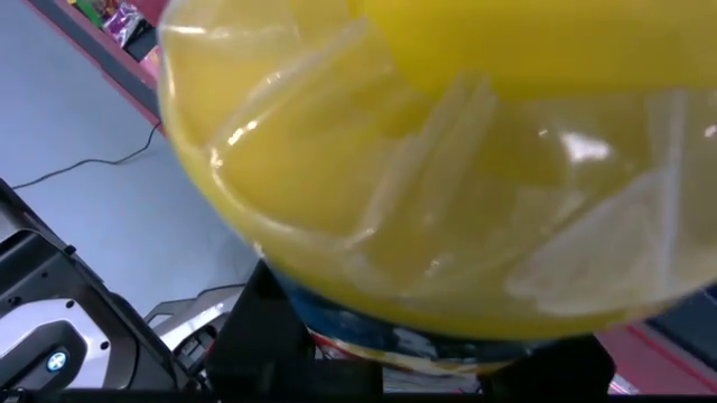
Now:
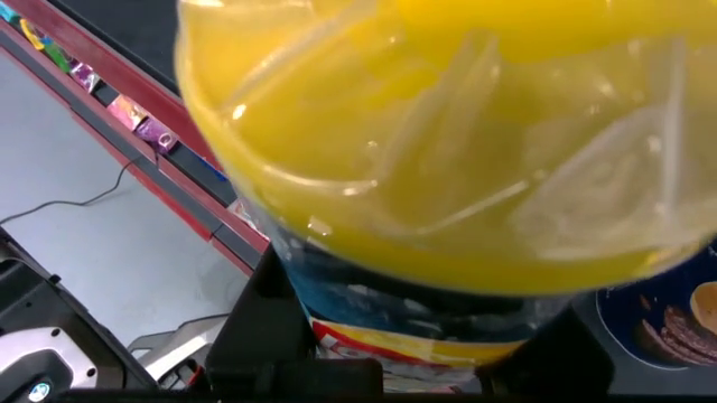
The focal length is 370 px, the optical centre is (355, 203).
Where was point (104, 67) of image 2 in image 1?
[150, 6]
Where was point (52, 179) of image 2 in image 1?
[85, 138]
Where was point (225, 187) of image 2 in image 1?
hidden
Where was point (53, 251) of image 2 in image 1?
[89, 207]
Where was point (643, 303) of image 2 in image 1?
out of view
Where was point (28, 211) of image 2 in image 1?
[64, 168]
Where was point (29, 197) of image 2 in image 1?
[65, 155]
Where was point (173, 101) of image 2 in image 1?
hidden
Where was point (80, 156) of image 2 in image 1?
[110, 115]
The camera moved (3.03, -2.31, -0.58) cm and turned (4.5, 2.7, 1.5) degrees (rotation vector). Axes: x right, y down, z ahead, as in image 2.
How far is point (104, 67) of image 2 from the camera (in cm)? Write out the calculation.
Same point in image 1: (150, 6)
Lens distortion: small
Corrected for the turn = (150, 6) rotated by (-4.5, -2.7, -1.5) degrees = (130, 43)
Parallax in x = 130 - 104 = 26 px
Pixels from centre = 130 - 355 = -225 px
Depth = (focal length * move right - pixels from centre * move ahead) / parallax = (370 * 3.03 - (-225) * (-0.58)) / 26 = (1121.1 - 130.5) / 26 = 990.6 / 26 = 38.1 cm
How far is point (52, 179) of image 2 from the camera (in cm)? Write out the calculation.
Same point in image 1: (85, 138)
Lens distortion: small
Corrected for the turn = (85, 138) rotated by (-4.5, -2.7, -1.5) degrees = (59, 173)
Parallax in x = 59 - 52 = 7 px, too small to triangulate
Estimated depth: about 137.8 cm
